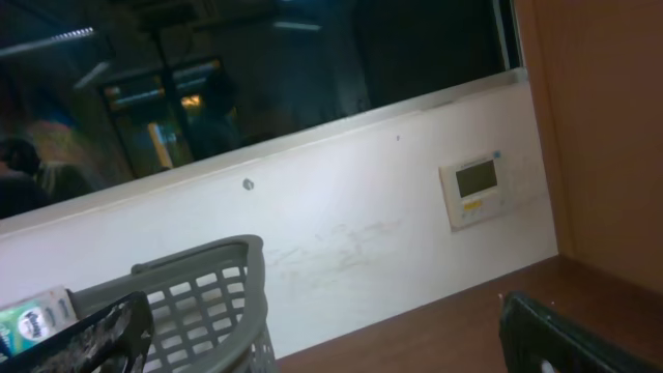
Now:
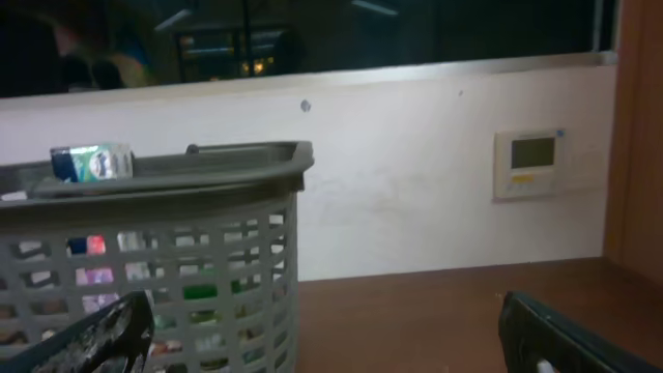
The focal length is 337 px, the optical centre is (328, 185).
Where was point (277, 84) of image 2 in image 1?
[214, 166]
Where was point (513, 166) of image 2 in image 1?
[462, 195]
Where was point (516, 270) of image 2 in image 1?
[487, 291]
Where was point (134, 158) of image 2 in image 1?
[72, 295]
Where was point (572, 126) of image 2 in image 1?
[505, 145]
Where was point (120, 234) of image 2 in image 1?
out of view
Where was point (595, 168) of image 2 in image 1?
[534, 178]
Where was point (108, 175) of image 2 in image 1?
[44, 334]
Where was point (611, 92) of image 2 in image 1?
[531, 107]
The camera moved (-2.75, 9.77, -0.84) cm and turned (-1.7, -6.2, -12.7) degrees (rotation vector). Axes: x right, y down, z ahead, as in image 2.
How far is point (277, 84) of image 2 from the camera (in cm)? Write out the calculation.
Same point in image 1: (214, 166)
Lens distortion: small
Without the rotation = (214, 166) rotated by (1.7, 6.2, 12.7) degrees = (261, 137)
Parallax in y = 137 - 84 = 53 px
Pixels from centre = 137 - 185 = -48 px
Depth = (focal length * move down - pixels from centre * move ahead) / parallax = (337 * 9.77 - (-48) * (-0.84)) / 53 = (3292.49 - 40.32) / 53 = 3252.17 / 53 = 61.4 cm
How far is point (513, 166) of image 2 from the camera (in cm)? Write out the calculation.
Same point in image 1: (462, 195)
Lens distortion: small
Without the rotation = (462, 195) rotated by (1.7, 6.2, 12.7) degrees = (501, 220)
Parallax in y = 220 - 166 = 54 px
Pixels from centre = 220 - 185 = 35 px
Depth = (focal length * move down - pixels from centre * move ahead) / parallax = (337 * 9.77 - 35 * (-0.84)) / 54 = (3292.49 - (-29.4)) / 54 = 3321.89 / 54 = 61.5 cm
